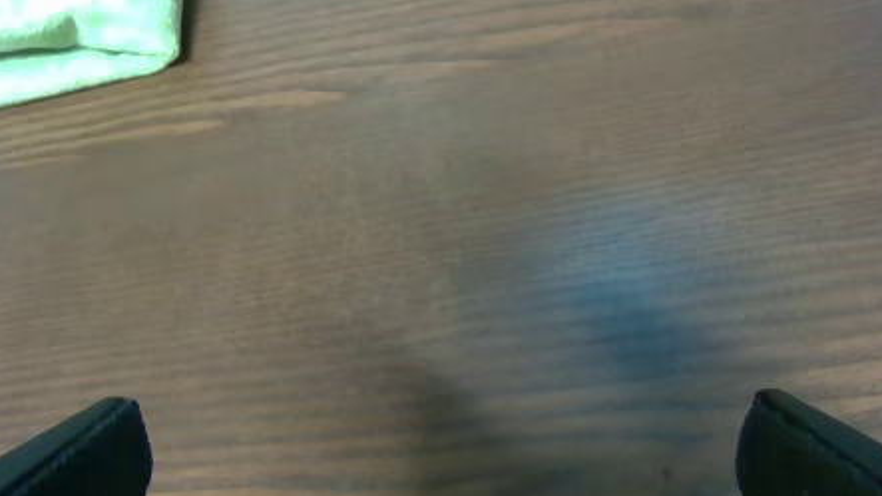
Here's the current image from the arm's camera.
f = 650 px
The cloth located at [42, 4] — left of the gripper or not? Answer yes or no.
Yes.
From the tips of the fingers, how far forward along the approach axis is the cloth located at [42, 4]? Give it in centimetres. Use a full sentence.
Along the tool axis, the cloth located at [42, 4] sits beyond the tool tip by 28.2 centimetres.
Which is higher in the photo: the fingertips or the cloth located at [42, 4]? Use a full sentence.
The cloth located at [42, 4] is higher in the photo.
